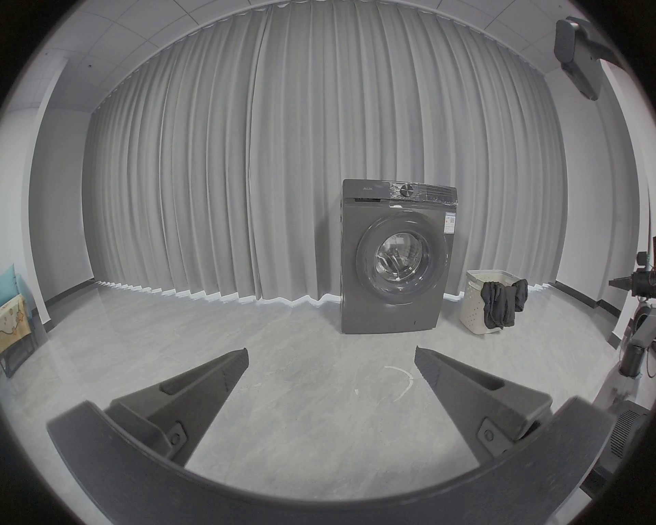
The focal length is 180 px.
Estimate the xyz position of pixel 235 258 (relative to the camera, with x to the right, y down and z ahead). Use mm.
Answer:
(-739, -27, 1328)

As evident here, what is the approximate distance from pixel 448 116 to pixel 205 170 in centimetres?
194.9

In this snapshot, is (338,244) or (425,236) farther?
(338,244)

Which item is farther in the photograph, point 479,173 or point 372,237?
point 479,173

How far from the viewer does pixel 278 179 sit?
45.14 inches

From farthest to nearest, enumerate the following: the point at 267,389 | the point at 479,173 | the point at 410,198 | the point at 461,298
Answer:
the point at 461,298 > the point at 479,173 > the point at 410,198 > the point at 267,389

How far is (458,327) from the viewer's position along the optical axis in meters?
0.986

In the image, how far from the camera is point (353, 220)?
828mm

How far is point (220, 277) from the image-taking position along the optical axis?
1387 mm

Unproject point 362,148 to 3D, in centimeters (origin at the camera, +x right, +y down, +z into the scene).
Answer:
(24.9, -81.4, 112.6)

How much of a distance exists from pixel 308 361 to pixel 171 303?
4.722 feet

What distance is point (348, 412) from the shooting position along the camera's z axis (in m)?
0.553

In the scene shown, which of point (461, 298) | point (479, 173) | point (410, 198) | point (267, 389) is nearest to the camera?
point (267, 389)

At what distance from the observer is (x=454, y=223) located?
0.803 meters

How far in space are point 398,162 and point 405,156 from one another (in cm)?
8.7

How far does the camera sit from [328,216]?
127.8 centimetres

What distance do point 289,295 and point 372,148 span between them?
4.166ft

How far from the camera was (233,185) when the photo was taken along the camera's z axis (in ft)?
3.851

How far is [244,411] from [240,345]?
0.436 meters

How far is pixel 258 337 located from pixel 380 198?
102.5 cm

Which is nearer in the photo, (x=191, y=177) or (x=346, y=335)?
(x=346, y=335)

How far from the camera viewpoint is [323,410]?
565 millimetres

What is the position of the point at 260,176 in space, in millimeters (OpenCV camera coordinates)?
(-485, -616, 1158)
